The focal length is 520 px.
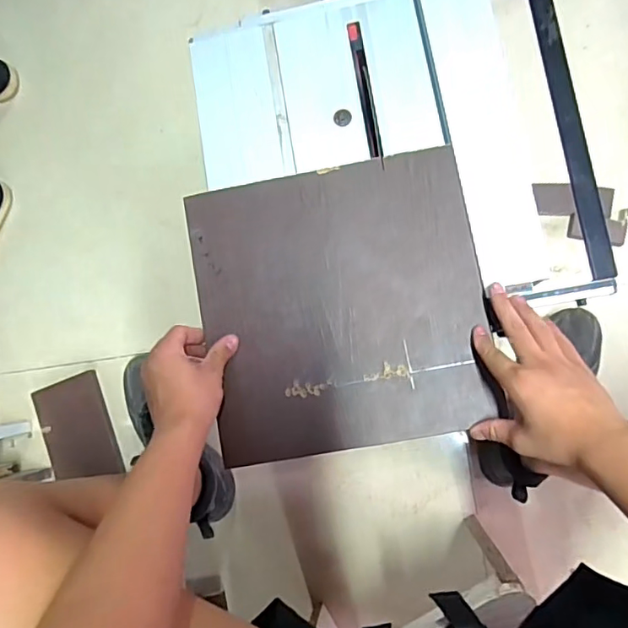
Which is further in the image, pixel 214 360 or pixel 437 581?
pixel 437 581

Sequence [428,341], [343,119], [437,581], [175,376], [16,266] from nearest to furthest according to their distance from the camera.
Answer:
[175,376], [428,341], [343,119], [437,581], [16,266]

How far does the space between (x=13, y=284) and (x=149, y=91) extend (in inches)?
17.05

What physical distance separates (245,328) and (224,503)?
38.1 cm

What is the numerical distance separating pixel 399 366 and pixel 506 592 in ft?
0.79

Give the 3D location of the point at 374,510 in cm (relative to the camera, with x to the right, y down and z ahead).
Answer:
(9.7, 31.5, 83.8)

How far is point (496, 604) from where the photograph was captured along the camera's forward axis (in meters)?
0.50

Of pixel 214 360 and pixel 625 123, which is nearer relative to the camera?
pixel 214 360

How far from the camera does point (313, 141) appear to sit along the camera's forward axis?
605 mm

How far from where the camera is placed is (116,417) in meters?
0.92

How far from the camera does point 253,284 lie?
572 millimetres

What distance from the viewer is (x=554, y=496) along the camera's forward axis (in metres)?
0.79

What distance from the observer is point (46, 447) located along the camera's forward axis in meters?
0.91

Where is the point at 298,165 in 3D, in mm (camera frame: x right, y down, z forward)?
(-18, -170, 604)

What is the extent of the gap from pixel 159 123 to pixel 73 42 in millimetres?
249

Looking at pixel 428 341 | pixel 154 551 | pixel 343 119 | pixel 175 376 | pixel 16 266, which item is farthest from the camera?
pixel 16 266

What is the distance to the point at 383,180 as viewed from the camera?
0.57 m

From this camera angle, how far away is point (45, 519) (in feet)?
1.29

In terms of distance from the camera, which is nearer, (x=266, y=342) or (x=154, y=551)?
(x=154, y=551)

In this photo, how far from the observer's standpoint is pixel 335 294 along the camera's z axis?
56.0 centimetres

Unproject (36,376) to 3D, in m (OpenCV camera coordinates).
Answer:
(-0.489, 0.111, 0.931)

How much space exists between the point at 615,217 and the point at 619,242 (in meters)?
0.04

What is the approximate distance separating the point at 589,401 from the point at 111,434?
2.463 feet
